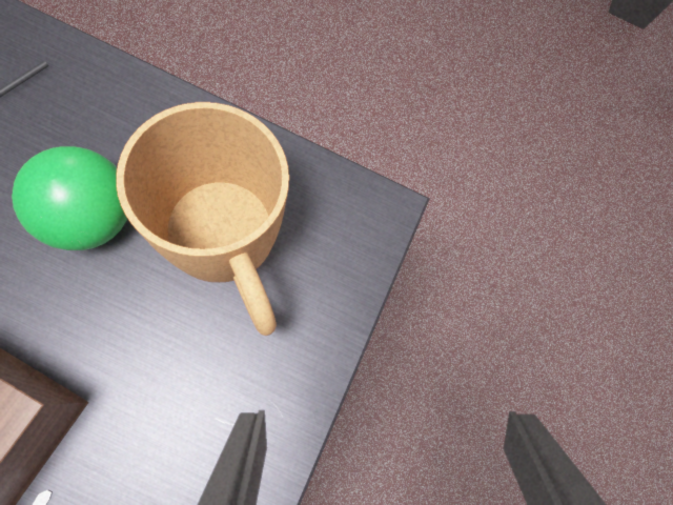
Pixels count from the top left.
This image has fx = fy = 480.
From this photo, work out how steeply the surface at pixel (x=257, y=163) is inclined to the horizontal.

86 deg

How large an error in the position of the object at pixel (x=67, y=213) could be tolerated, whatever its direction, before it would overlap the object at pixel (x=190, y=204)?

1 cm

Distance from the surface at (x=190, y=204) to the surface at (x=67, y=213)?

7 cm

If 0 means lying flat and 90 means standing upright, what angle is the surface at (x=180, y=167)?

85 deg

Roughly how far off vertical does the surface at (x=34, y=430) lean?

0 deg

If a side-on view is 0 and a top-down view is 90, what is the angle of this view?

72 deg

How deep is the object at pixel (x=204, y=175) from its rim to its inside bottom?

8 cm

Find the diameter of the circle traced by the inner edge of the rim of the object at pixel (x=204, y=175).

7 cm

